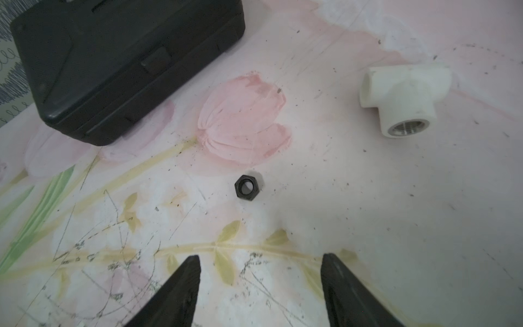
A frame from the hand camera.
Question: Which gripper-frame move puts the fingers right at the white pipe fitting at (404,89)? (Unit: inches) Just the number. Positive means right and down and forward.
Answer: [+5.0, -2.7, +4.3]

Question: How much more must the gripper move forward for its fingers to be level with the black hex nut at (246,178)? (Unit: inches) Just the number.
Answer: 3.5

Question: teleop check: sideways distance from claw to the black hex nut at (246,178)? (Unit: inches) Just the number. Positive means right.
Answer: -0.5

